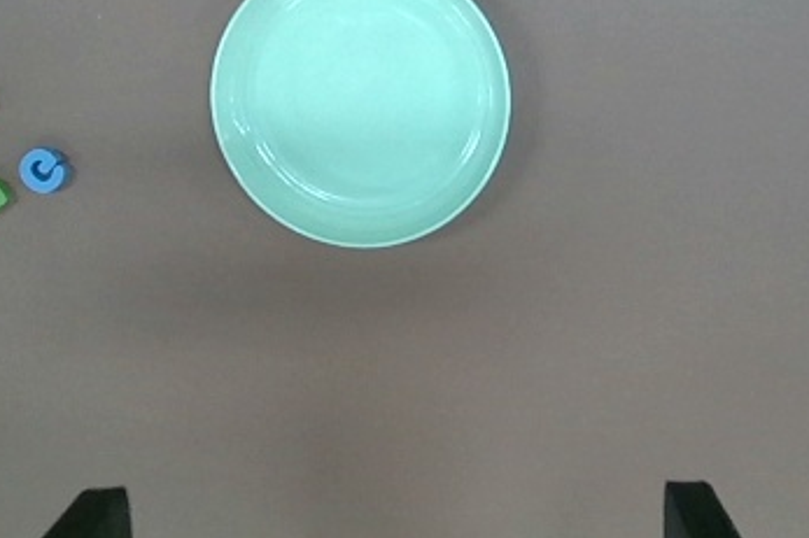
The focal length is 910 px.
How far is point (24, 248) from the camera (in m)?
0.66
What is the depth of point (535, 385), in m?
0.65
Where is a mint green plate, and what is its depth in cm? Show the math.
Position in the image: (362, 75)
Endpoints: (213, 97), (509, 97)
Apparent size = 509 - 213 = 296 px
Actual size ≈ 19.6 cm
Distance from the camera = focal length × actual size / apparent size = 910 × 19.6 / 296 = 60.3 cm
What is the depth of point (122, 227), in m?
0.65
